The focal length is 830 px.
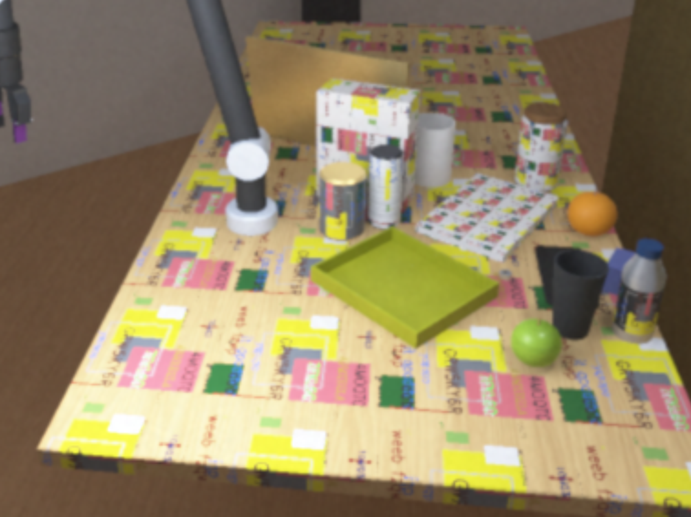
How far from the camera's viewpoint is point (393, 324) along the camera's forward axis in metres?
1.13

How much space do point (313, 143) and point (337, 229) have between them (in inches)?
14.04

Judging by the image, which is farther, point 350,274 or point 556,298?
point 350,274

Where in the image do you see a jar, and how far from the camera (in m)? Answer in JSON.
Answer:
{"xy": [542, 147], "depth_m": 1.431}

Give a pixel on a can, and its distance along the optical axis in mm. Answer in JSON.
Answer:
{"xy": [342, 201], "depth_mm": 1291}

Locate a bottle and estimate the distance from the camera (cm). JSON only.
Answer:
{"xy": [640, 295], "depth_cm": 110.0}

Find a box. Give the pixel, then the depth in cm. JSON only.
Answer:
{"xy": [368, 126], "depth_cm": 135.1}

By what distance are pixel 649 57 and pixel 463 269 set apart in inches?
46.86

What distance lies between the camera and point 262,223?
1332 millimetres

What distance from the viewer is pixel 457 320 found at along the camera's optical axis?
3.825 feet

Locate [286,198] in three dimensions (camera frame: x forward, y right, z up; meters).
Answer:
(1.450, -0.104, 0.108)

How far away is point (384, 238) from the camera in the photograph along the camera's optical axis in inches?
52.04

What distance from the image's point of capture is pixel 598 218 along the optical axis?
132.1cm

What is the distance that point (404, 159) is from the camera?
4.460ft

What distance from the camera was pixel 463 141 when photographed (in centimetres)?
165.6

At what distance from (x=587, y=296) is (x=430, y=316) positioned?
8.22 inches

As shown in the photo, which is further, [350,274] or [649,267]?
[350,274]

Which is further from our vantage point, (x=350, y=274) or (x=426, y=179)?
(x=426, y=179)

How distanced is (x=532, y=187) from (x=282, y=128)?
1.638 feet

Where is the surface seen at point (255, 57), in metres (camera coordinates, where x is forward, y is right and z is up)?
(1.561, -0.173, 0.390)

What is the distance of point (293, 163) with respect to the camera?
1.56 m
